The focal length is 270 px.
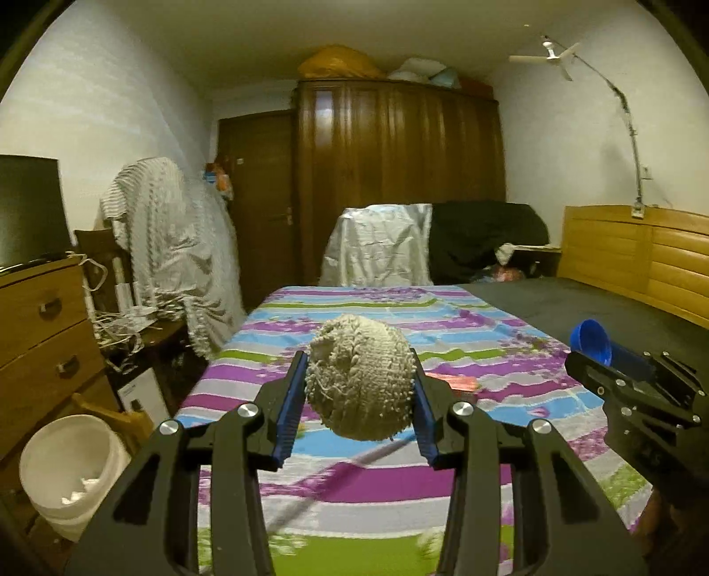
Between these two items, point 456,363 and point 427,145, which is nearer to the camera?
point 456,363

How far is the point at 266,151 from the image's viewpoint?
2.388m

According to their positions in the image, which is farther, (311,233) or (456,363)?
(311,233)

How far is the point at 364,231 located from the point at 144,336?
137.3cm

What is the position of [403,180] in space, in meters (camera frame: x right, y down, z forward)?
(0.383, -0.946, 2.114)

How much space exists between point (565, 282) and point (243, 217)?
2.812m

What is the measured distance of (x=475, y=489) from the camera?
0.148ft

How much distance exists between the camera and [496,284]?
4.771ft

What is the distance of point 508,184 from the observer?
220.1 cm

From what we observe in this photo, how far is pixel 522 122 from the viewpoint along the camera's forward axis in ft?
5.803

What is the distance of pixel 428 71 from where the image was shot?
187.2cm

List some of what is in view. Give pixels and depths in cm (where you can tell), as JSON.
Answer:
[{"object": "white box", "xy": [142, 398], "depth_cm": 78.2}, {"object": "cream knitted ball", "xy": [359, 382], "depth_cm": 8.8}, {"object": "white bucket", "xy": [65, 469]}, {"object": "bedspread", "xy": [381, 311], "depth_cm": 100.7}, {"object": "draped chair", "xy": [173, 248], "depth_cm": 118.0}, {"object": "wooden headboard", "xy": [643, 262]}]

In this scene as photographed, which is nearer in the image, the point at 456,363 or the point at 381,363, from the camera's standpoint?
the point at 381,363

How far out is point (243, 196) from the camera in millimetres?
2458

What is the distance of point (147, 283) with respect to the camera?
109.5 cm

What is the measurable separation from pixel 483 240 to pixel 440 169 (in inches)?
32.56

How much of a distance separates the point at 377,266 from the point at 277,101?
2138 mm

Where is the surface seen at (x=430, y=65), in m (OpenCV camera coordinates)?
(0.673, -2.105, 1.783)
